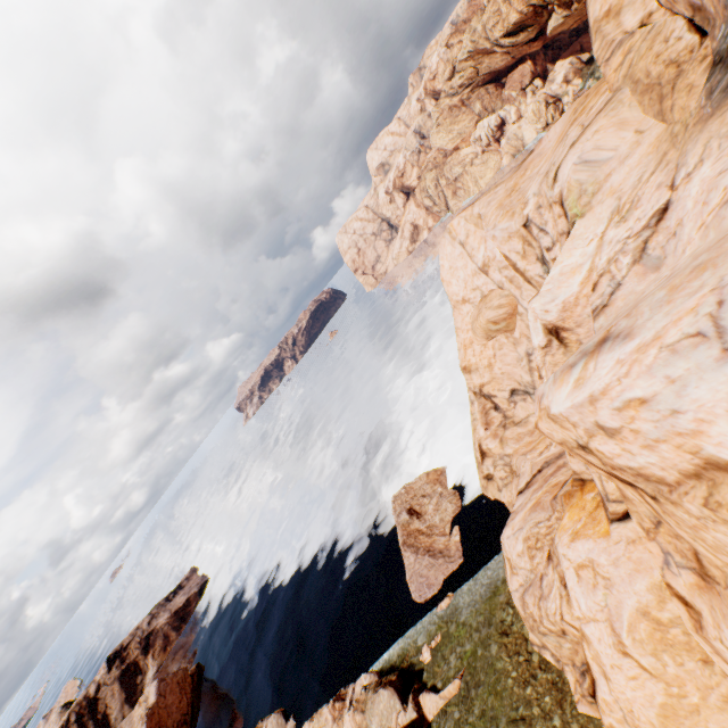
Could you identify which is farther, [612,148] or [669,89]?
[612,148]

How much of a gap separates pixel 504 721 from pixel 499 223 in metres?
28.3

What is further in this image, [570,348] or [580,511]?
[580,511]

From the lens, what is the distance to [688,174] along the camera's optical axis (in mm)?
10492

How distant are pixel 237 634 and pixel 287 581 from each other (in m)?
13.1

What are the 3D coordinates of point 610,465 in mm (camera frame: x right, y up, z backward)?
(5619, -2323, -8305)

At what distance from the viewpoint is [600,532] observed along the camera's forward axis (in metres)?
15.2

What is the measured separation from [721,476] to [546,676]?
20.7m

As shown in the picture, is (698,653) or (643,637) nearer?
(698,653)

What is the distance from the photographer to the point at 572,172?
15664 mm

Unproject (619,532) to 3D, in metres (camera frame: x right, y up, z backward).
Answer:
(9.90, -6.55, -14.11)

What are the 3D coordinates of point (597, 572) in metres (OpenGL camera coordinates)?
(9.55, -8.53, -14.87)

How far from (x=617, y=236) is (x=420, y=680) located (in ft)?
103

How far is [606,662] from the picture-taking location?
1453cm

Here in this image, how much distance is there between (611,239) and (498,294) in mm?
15192

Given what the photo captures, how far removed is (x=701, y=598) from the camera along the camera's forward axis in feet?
26.9

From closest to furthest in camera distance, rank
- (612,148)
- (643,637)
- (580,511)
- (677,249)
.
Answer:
(677,249) → (643,637) → (612,148) → (580,511)

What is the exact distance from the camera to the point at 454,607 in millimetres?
29766

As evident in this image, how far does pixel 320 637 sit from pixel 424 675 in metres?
19.5

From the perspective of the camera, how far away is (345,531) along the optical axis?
2045 inches

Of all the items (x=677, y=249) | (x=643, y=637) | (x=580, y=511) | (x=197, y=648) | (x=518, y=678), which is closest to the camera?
(x=677, y=249)

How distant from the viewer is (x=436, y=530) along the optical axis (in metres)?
37.2

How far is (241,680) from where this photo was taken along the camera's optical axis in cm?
4884
